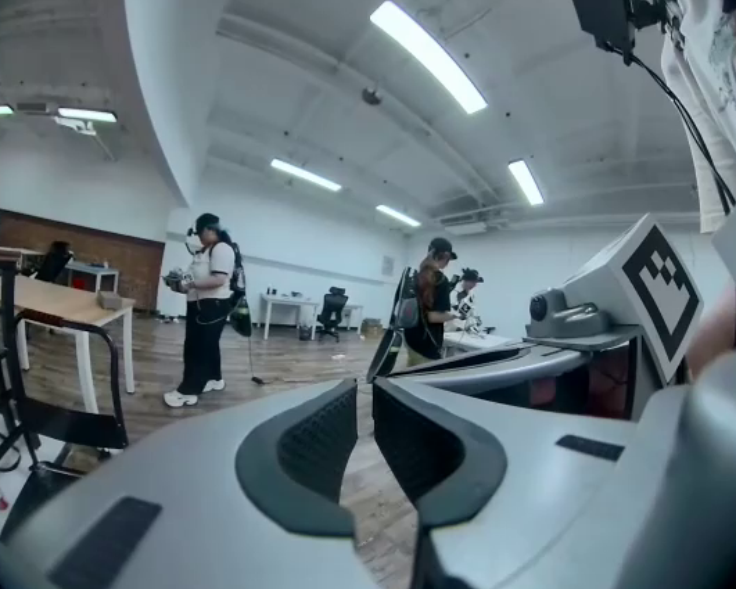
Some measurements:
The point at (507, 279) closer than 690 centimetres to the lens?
yes

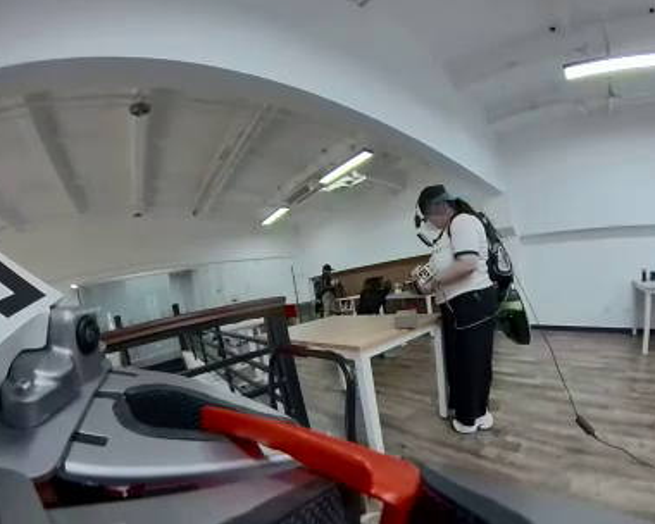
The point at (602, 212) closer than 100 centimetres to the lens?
no

